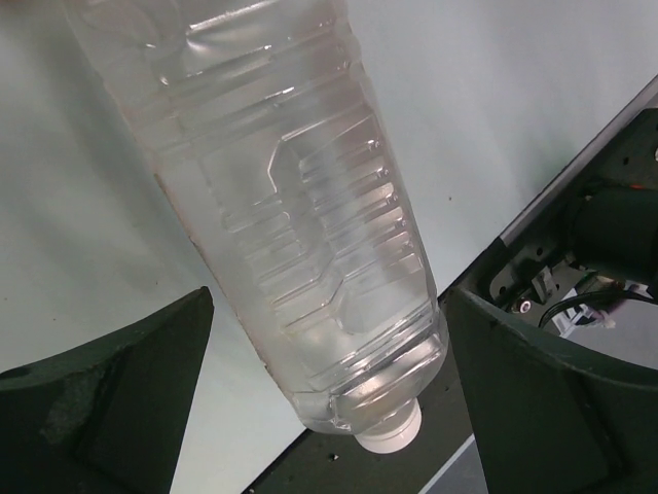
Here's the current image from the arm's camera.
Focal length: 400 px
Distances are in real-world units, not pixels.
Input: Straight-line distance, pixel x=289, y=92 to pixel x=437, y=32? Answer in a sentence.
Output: The distance from pixel x=289, y=92 to pixel x=437, y=32 is 143 mm.
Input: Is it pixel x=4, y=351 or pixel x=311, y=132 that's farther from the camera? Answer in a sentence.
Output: Between pixel x=4, y=351 and pixel x=311, y=132, the greater distance from the camera belongs to pixel x=4, y=351.
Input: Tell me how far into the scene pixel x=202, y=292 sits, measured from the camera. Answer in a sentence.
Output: Relative to the camera, pixel x=202, y=292 sits at a depth of 142 mm.
